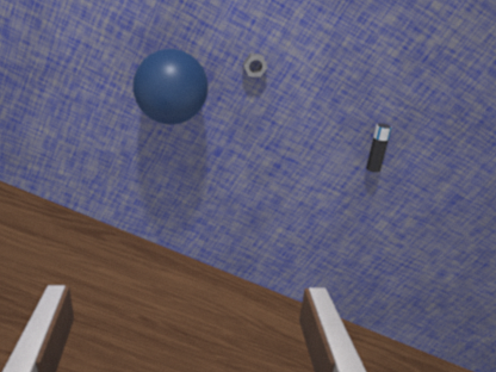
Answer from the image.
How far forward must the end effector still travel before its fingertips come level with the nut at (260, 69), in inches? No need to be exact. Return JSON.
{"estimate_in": 11}

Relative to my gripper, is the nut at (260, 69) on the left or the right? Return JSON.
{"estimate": "right"}

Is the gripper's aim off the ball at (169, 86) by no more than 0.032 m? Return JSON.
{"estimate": true}

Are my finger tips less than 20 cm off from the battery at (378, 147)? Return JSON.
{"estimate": false}

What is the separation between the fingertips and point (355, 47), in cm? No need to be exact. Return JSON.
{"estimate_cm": 32}

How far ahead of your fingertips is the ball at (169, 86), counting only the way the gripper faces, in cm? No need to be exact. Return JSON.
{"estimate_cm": 22}

